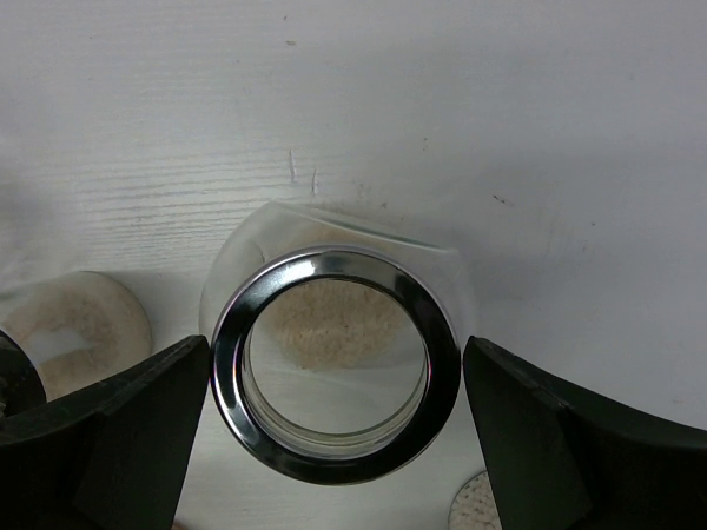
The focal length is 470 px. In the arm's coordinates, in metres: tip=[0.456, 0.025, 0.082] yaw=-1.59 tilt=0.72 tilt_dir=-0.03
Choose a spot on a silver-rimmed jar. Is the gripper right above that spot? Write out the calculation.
Silver-rimmed jar: at (336, 353)
Where the gripper would land: (335, 304)
Gap right in the image ≈ 0.000 m
Gap up in the image ≈ -0.025 m
Image right, in the arm's axes = (cos(yaw), sin(yaw)) = (cos(-1.59), sin(-1.59)) = (-0.019, -1.000)
Image up, in the arm's axes = (-sin(yaw), cos(yaw)) = (1.000, -0.019)
Move = gap right * image right + gap up * image up = 0.000 * (-0.019, -1.000) + (-0.025) * (1.000, -0.019) = (-0.025, 0.000) m
New position = tip + move = (0.456, 0.025) + (-0.025, 0.000) = (0.431, 0.025) m
Distance to move = sqrt((-0.025)^2 + 0.000^2) = 0.025 m
Lined up (within 0.02 m)? 0.025 >= 0.02, so no
